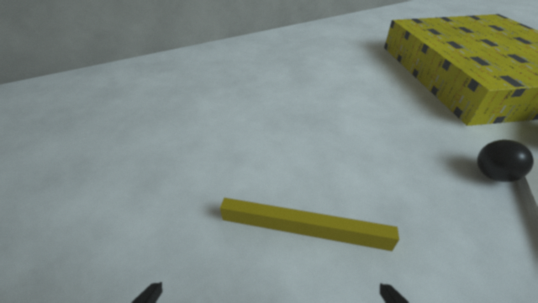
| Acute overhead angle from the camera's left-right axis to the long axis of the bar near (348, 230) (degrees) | 12° |
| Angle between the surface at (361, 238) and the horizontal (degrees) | 90° |
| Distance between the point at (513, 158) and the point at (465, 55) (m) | 0.180 m |
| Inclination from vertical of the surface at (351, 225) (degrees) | 90° |
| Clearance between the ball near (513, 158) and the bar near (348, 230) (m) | 0.118 m |
